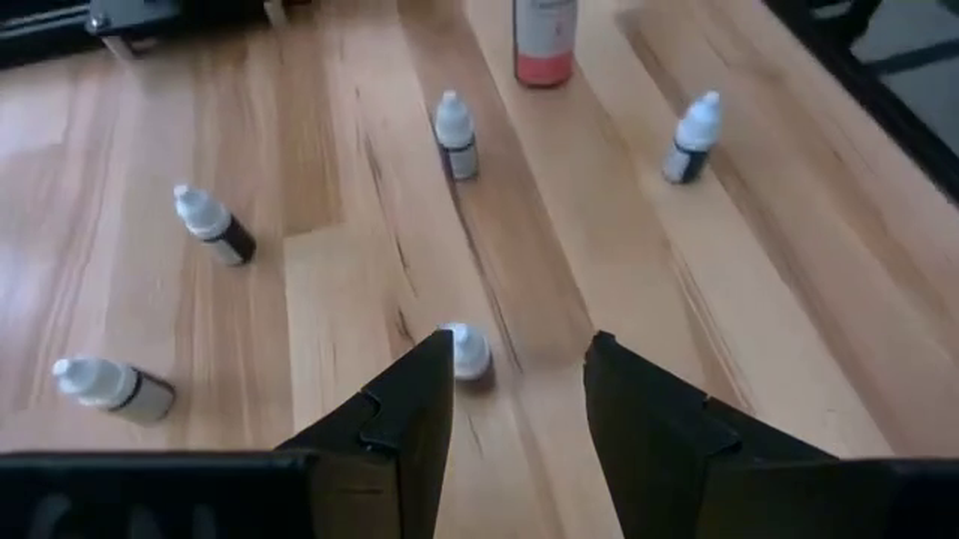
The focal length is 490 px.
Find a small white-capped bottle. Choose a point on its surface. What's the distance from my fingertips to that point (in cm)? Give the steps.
Where the fingertips would meet: at (528, 359), depth ≈ 11.0 cm
Small white-capped bottle: at (108, 387), depth ≈ 17.8 cm
Forward = object depth - fingertip depth = 17.8 - 11.0 = 6.8 cm
Right of the fingertips ≈ -14.9 cm
Down from the fingertips ≈ 2.3 cm
Distance = √(forward² + right² + down²) = √(6.8² + (-14.9)² + 2.3²) = 16.5 cm
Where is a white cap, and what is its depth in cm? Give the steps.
Position in the image: (471, 345)
Opposite edges: (461, 323), (476, 378)
Span in the image = √((476 - 461)² + (378 - 323)²) = 57 px
Physical span ≈ 2.1 cm
Distance = focal length · physical span / span in the image = 490 · 2.1 / 57 = 18.1 cm
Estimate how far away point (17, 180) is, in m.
0.279
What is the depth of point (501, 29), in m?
0.314
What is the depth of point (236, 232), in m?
0.228
